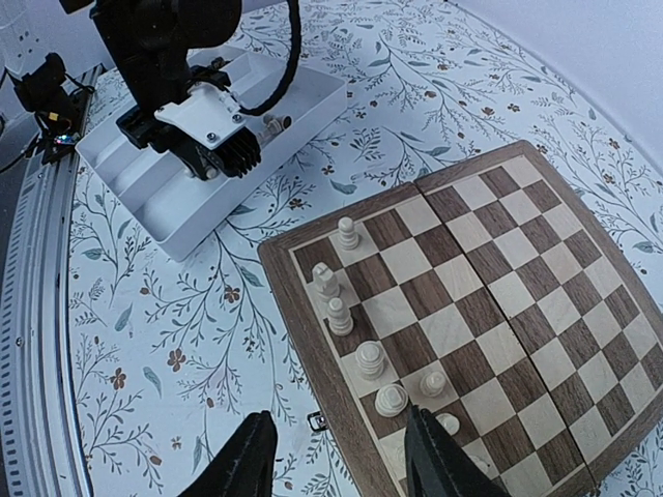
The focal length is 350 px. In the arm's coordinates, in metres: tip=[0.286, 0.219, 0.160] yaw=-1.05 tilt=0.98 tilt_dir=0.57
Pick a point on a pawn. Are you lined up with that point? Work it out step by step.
Pawn: at (342, 323)
Spot straight below the gripper: (352, 431)
Offset right in the picture ≈ -0.003 m
Offset up in the picture ≈ 0.072 m
Picture right, in the arm's axes = (cos(yaw), sin(yaw)) = (cos(-1.05), sin(-1.05)) = (0.498, -0.867)
Picture up, in the arm's axes = (-sin(yaw), cos(yaw)) = (0.867, 0.498)
Move = offset right · picture right + offset up · picture up = -0.003 · (0.498, -0.867) + 0.072 · (0.867, 0.498) = (0.061, 0.038) m
Target = tip + move = (0.286, 0.219) + (0.061, 0.038) = (0.347, 0.257) m
Distance to move = √(0.061² + 0.038²) = 0.072 m
Lined up (within 0.02 m)? 0.072 ≥ 0.02, so no
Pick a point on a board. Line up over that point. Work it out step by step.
Board: at (484, 279)
Spot straight below the gripper: (352, 431)
Offset right in the picture ≈ 0.102 m
Offset up in the picture ≈ 0.100 m
Picture right, in the arm's axes = (cos(yaw), sin(yaw)) = (cos(-1.05), sin(-1.05)) = (0.498, -0.867)
Picture up, in the arm's axes = (-sin(yaw), cos(yaw)) = (0.867, 0.498)
Move = offset right · picture right + offset up · picture up = 0.102 · (0.498, -0.867) + 0.100 · (0.867, 0.498) = (0.137, -0.039) m
Target = tip + move = (0.286, 0.219) + (0.137, -0.039) = (0.423, 0.180) m
Distance to move = √(0.137² + (-0.039)²) = 0.142 m
Lined up before the move (within 0.02 m)? 0.142 ≥ 0.02, so no
